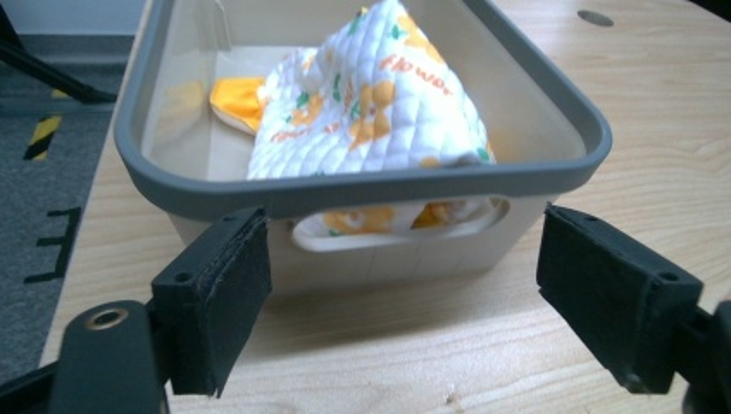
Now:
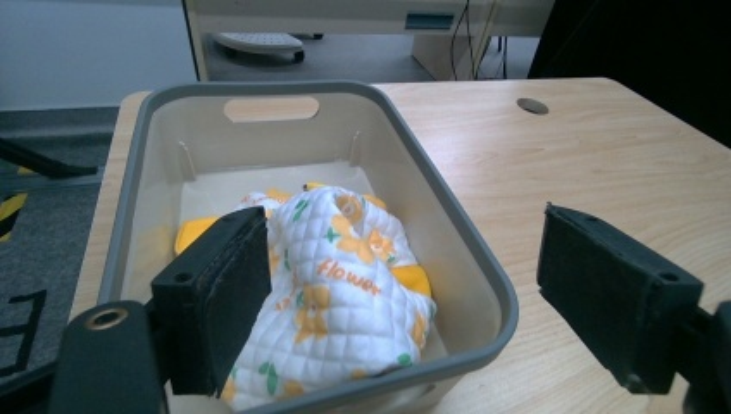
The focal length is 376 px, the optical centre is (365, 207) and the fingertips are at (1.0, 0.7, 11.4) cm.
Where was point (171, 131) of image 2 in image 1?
out of view
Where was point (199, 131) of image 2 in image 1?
out of view
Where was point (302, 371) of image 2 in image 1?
[359, 170]
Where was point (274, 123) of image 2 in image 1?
out of view
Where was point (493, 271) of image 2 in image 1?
[573, 99]
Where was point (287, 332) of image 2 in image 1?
[338, 145]
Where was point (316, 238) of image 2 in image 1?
[378, 39]
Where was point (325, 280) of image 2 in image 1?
[390, 74]
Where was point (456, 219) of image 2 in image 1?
[517, 50]
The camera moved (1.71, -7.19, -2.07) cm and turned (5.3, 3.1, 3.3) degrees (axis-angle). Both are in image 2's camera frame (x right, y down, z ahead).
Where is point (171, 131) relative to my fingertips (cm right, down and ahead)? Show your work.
Same point in image 1: out of view, so can't triangulate
Estimated depth ≈ 30.4 cm
Right of the camera ≈ -15.9 cm
Down from the camera ≈ -6.1 cm
From the fingertips = (right, down, depth) − fingertips = (-15.9, -6.1, 30.4) − (1.0, 0.7, 11.4) = (-16.9, -6.8, 19.0) cm
Would closing now pinch that exact spot? no
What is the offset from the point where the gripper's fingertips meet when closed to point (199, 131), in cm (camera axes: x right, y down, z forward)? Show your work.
Same point in image 1: out of view, so can't triangulate
Estimated depth ≈ 32.3 cm
Right of the camera = (x − centre x) × depth / focal length = (199 − 365) × 32.3 / 376 = -14.3 cm
Down from the camera = (y − centre y) × depth / focal length = (131 − 207) × 32.3 / 376 = -6.5 cm
From the fingertips = (right, down, depth) − fingertips = (-14.3, -6.5, 32.3) − (1.0, 0.7, 11.4) = (-15.3, -7.2, 20.9) cm
Would closing now pinch that exact spot? no
